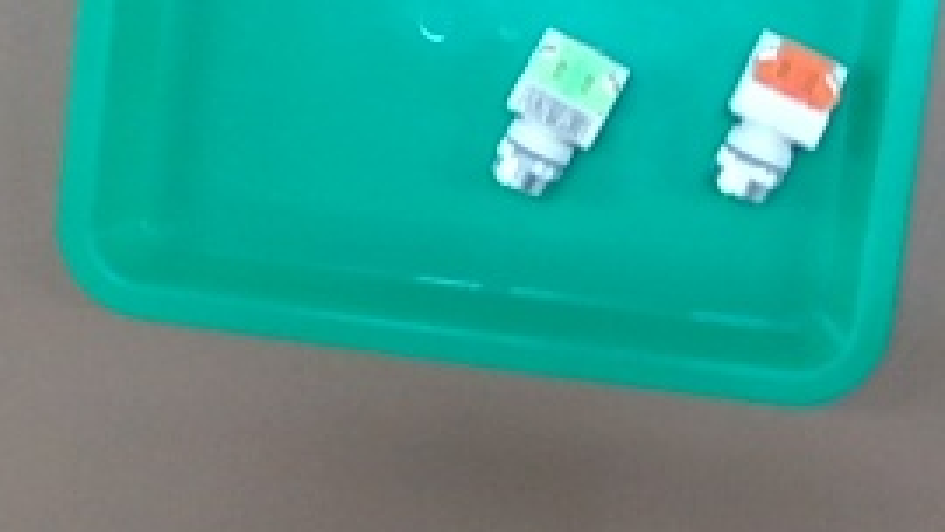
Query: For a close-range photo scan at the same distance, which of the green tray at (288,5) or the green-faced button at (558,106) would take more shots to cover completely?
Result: The green tray
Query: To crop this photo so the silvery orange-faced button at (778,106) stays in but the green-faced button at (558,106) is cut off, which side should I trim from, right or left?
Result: Left
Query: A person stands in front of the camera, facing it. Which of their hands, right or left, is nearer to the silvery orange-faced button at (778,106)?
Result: Left
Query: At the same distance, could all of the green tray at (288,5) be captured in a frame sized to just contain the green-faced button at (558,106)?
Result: No
